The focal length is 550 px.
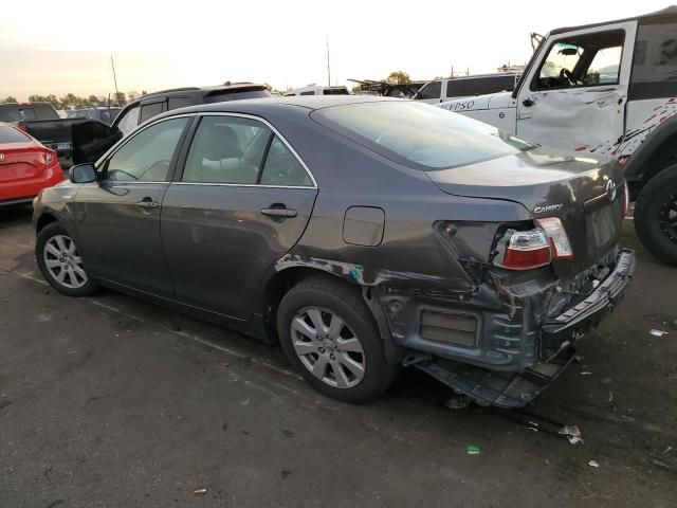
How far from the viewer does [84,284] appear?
478 centimetres

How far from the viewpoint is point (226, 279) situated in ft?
11.0

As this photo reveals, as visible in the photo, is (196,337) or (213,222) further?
(196,337)

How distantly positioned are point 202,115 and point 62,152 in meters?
11.4

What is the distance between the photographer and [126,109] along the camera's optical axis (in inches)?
339

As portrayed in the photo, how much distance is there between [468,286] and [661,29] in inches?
175

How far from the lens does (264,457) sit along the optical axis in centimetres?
269

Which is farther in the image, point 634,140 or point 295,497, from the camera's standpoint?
point 634,140

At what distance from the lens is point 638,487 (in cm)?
236

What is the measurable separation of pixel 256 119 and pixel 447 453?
214 centimetres

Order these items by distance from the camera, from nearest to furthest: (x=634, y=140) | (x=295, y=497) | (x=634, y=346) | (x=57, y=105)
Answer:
(x=295, y=497) < (x=634, y=346) < (x=634, y=140) < (x=57, y=105)

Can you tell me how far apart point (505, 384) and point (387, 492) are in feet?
2.55

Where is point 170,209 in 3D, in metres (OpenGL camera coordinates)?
(-1.09, 0.29, -3.55)

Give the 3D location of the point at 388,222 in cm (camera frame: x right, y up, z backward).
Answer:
(24, 15, -258)

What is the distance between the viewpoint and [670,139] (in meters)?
4.89

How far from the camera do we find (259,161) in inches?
126

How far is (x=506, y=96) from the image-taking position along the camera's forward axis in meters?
6.82

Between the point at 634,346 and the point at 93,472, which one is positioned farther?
the point at 634,346

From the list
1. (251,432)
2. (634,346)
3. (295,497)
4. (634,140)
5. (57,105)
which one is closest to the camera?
(295,497)

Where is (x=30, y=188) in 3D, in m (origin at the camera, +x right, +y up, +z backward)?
(-4.38, 0.92, -7.77)

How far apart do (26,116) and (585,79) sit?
582 inches

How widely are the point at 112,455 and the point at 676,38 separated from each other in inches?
230

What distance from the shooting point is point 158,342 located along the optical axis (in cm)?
397
